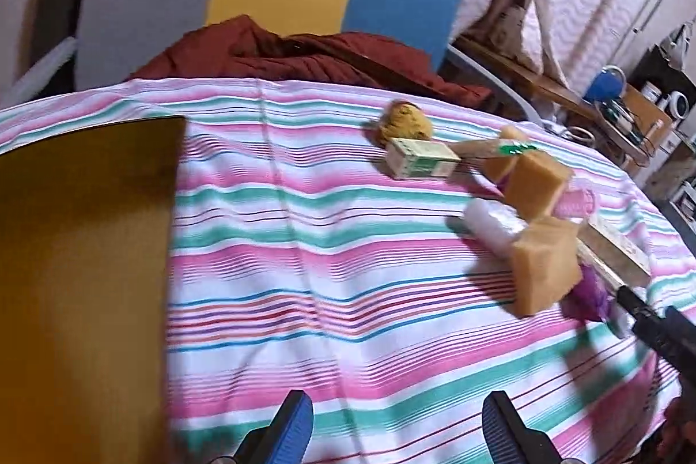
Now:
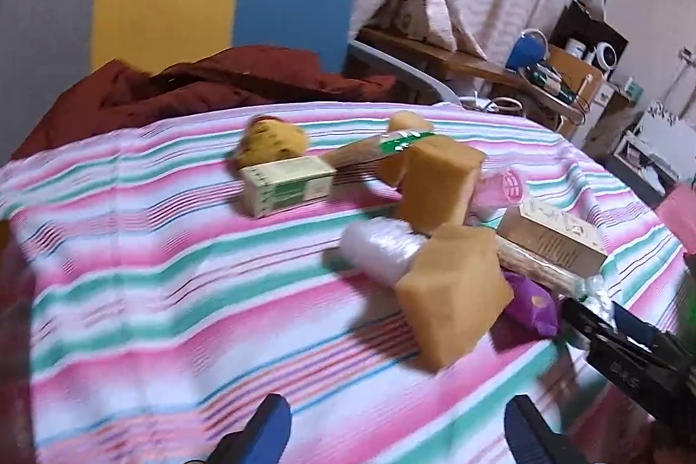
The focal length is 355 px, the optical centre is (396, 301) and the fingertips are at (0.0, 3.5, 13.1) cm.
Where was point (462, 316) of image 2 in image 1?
[552, 278]
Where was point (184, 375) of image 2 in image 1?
[338, 277]
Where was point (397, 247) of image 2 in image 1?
[508, 223]
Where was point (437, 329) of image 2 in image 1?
[535, 284]
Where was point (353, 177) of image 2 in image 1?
[463, 168]
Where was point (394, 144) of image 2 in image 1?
[510, 149]
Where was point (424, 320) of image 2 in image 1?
[528, 273]
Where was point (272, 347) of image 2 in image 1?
[410, 272]
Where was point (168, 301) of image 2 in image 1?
[322, 221]
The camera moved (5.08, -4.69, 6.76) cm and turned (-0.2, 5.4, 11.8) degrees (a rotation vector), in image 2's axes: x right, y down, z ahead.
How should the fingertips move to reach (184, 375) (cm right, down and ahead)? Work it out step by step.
Same point in image 1: (338, 277)
Lens distortion: too large to triangulate
Estimated depth ≈ 16.4 cm
Right of the camera ≈ -11.4 cm
Down from the camera ≈ 4.0 cm
From the fingertips = (right, down, depth) − fingertips = (-11.4, 4.0, 16.4) − (0.0, 3.5, 13.1) = (-11.4, 0.5, 3.3) cm
Between the fingers? no
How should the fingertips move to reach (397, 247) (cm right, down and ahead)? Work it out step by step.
Same point in image 1: (508, 223)
Lens distortion: too large to triangulate
Estimated depth ≈ 21.7 cm
Right of the camera = (x − centre x) × depth / focal length = (397 − 396) × 21.7 / 355 = 0.1 cm
Down from the camera = (y − centre y) × depth / focal length = (247 − 301) × 21.7 / 355 = -3.3 cm
From the fingertips = (right, down, depth) − fingertips = (0.1, -3.3, 21.7) − (0.0, 3.5, 13.1) = (0.1, -6.8, 8.6) cm
Between the fingers? no
